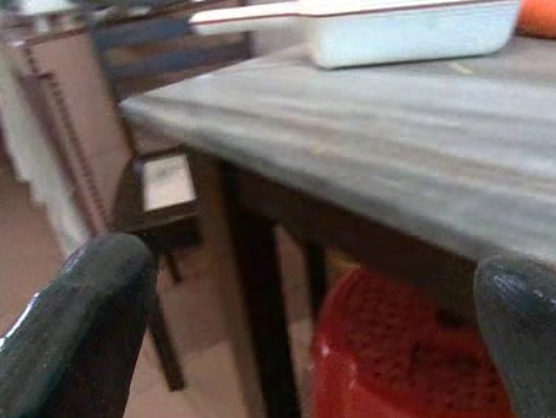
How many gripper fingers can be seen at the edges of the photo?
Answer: Two
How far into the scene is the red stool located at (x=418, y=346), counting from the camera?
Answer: 49.4 cm
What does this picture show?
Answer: A blurry indoor view of the corner of a table with a grey streaked top, with items resting on it, furniture around it, and two dark gripper fingers at the photo's edges.
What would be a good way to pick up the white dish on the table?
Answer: Grip it by its handle and keep it level.
